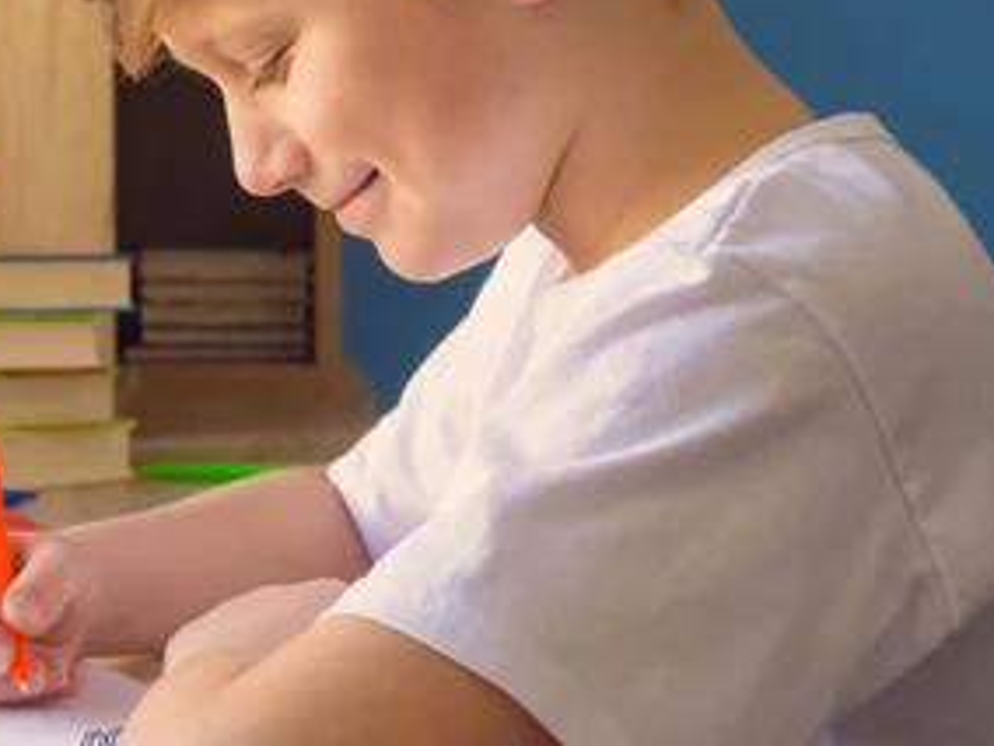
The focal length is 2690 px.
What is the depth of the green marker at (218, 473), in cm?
153.2
